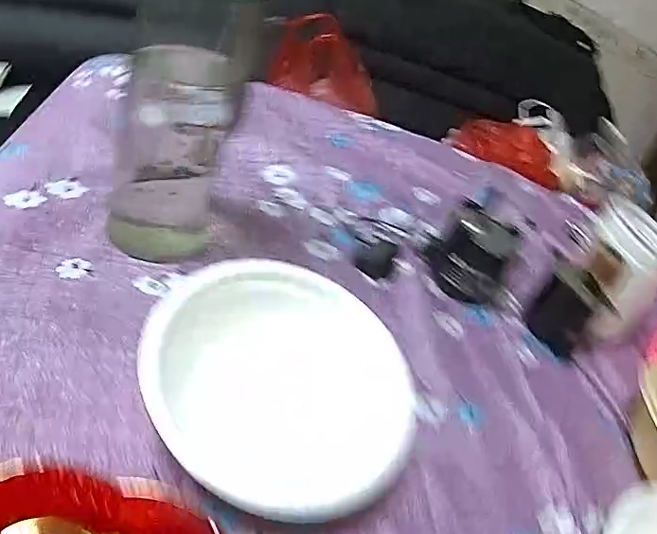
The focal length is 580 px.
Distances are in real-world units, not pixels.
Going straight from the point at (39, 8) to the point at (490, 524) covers 142.2 cm.
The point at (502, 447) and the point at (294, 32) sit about 82.3 cm from each other.
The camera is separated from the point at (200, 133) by 32.5 cm.
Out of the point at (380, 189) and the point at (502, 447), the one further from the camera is the point at (380, 189).
